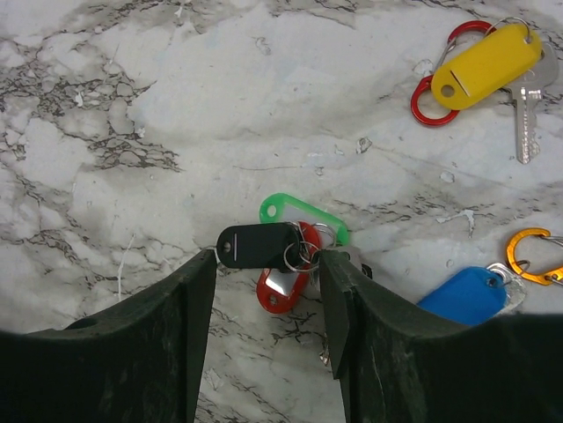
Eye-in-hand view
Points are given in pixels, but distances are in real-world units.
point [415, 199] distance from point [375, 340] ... 11 cm
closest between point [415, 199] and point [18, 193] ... point [415, 199]
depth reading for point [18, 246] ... 23 cm
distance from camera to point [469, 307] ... 15 cm
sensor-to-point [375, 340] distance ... 7 cm
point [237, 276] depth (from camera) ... 18 cm
